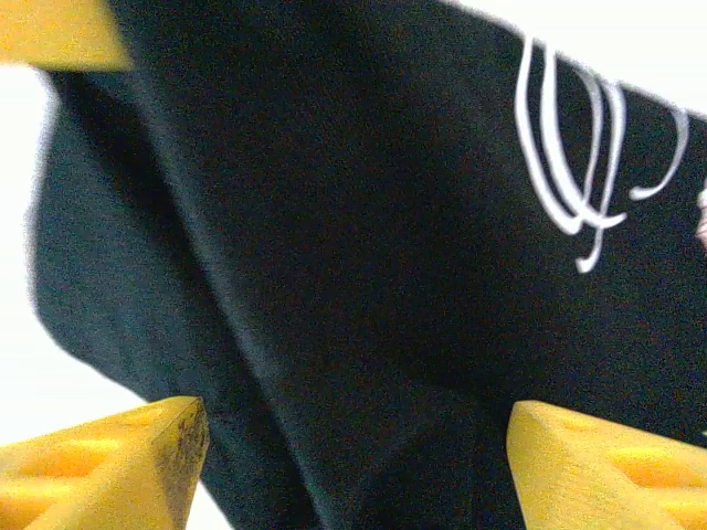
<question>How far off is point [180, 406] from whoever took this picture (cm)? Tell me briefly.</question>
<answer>8.4 centimetres, roughly.</answer>
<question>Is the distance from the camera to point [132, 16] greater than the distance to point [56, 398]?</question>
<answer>nope</answer>
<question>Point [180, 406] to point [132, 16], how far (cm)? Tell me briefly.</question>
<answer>Just about 6.8 centimetres.</answer>
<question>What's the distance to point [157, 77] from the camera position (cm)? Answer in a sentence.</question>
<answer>The camera is 7.2 centimetres from point [157, 77].</answer>
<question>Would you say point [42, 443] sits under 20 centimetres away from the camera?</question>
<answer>yep</answer>
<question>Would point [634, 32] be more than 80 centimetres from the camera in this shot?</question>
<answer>nope</answer>
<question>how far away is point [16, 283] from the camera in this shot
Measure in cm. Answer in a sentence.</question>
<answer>That's 32.7 centimetres.</answer>
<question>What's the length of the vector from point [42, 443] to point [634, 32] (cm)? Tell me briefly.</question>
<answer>Around 43.9 centimetres.</answer>
